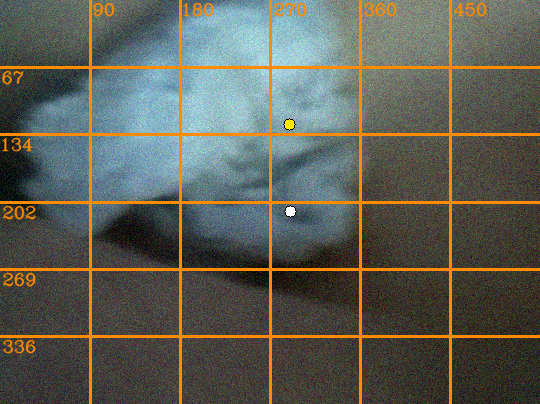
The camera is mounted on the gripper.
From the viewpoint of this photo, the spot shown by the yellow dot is 11.0 cm away.
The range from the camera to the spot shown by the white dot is 11.1 cm.
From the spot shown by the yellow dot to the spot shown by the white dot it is 1.7 cm.
